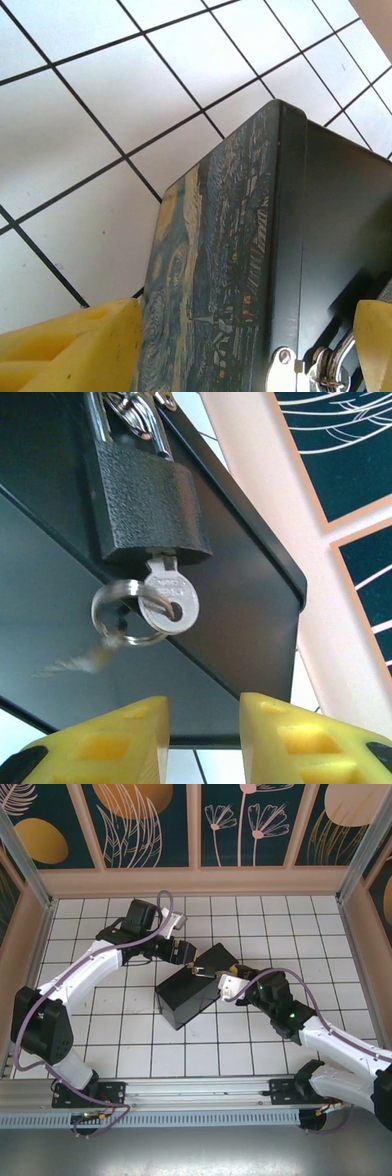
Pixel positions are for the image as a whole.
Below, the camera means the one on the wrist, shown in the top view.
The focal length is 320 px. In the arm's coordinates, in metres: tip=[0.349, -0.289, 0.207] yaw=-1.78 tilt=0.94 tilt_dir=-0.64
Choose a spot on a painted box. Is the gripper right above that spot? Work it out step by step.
Painted box: pixel (229, 245)
Going straight down, the gripper lands at: (122, 316)
Offset right in the image ≈ 0.019 m
Offset up in the image ≈ 0.032 m
Image right, in the arm's axes = (cos(yaw), sin(yaw)) = (cos(-1.78), sin(-1.78)) = (-0.208, -0.978)
Image up, in the arm's axes = (-sin(yaw), cos(yaw)) = (0.978, -0.208)
Move = offset right × image right + offset up × image up = 0.019 × (-0.208, -0.978) + 0.032 × (0.978, -0.208) = (0.027, -0.025) m
New position = tip + move = (0.349, -0.289) + (0.027, -0.025) = (0.376, -0.314) m
Distance to move = √(0.027² + (-0.025)²) = 0.037 m
Lined up (within 0.02 m)? 0.037 ≥ 0.02, so no
